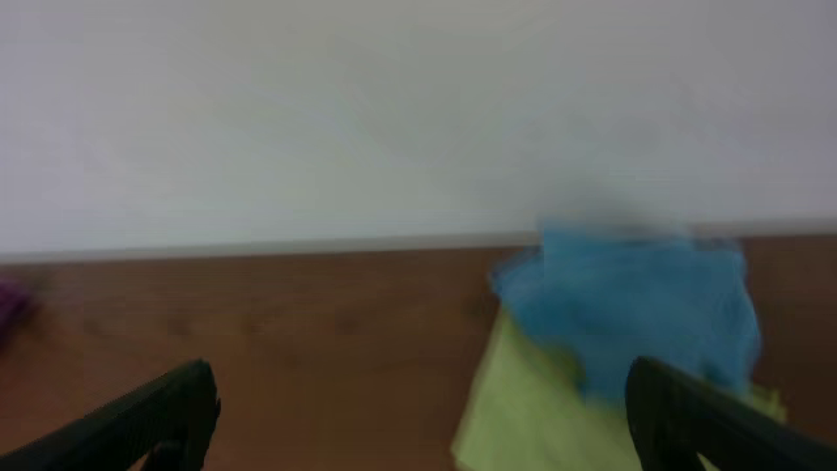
To line the gripper up with the cloth located at [620, 300], it needs to move 17.0 centimeters to the right.
Judging by eye, the cloth located at [620, 300] is 35.2 centimeters from the camera.
